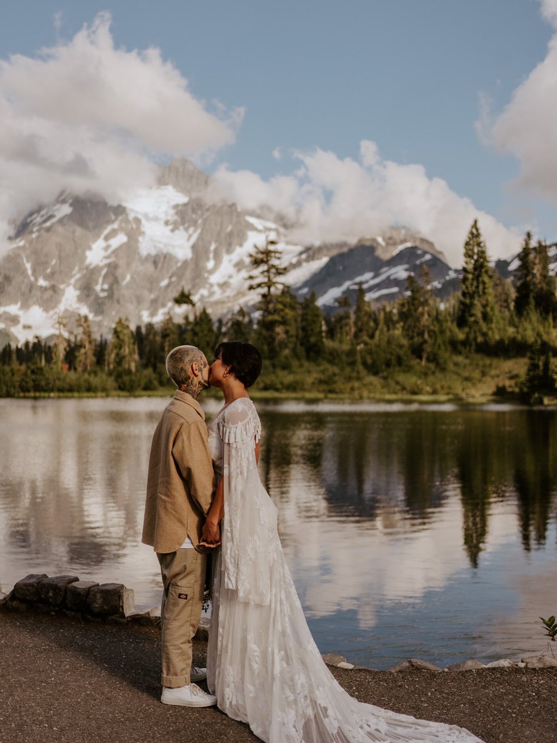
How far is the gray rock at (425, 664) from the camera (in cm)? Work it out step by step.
Endpoints: (407, 661), (442, 670)
Real span ≈ 31.8 cm
Apparent span = √((442 − 407)² + (670 − 661)²) = 36 px
Focal length ≈ 830 px
Depth = focal length × real span ÷ apparent span = 830 × 31.8 ÷ 36 = 733.2 cm
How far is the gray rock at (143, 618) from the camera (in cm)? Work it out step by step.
Endpoints: (127, 617), (160, 620)
Real span ≈ 34.3 cm
Apparent span = √((160 − 127)² + (620 − 617)²) = 33 px
Depth = focal length × real span ÷ apparent span = 830 × 34.3 ÷ 33 = 862.7 cm
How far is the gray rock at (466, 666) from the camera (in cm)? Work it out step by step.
Endpoints: (447, 669), (485, 665)
Real span ≈ 33.2 cm
Apparent span = √((485 − 447)² + (669 − 665)²) = 38 px
Depth = focal length × real span ÷ apparent span = 830 × 33.2 ÷ 38 = 725.2 cm
